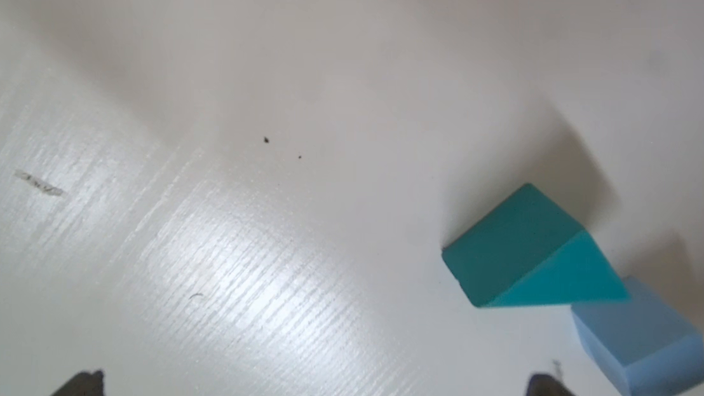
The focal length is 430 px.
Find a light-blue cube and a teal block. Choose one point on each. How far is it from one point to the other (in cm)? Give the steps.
Light-blue cube: pixel (643, 345), depth ≈ 14.8 cm
Teal block: pixel (525, 258), depth ≈ 13.6 cm
Gap in the image plane ≈ 5.7 cm
Depth gap = 14.8 − 13.6 = 1.2 cm
Distance = √(gap in the image plane² + depth gap²) = √(5.7² + 1.2²) = 5.8 cm
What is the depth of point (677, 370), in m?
0.15
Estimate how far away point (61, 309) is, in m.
0.15
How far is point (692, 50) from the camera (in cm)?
14.3
